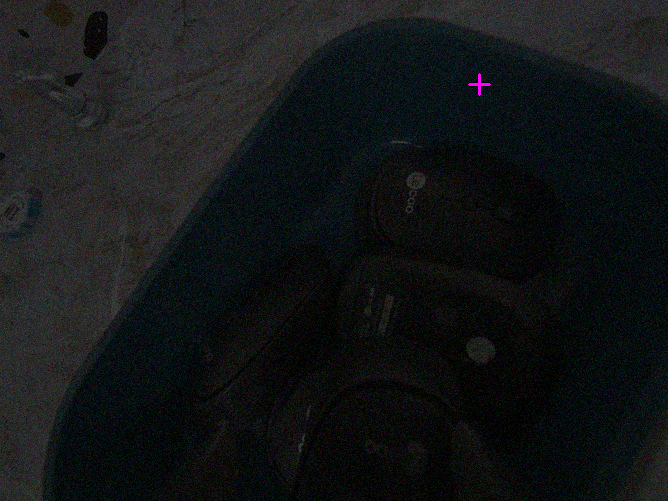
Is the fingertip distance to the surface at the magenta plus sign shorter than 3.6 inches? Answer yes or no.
no
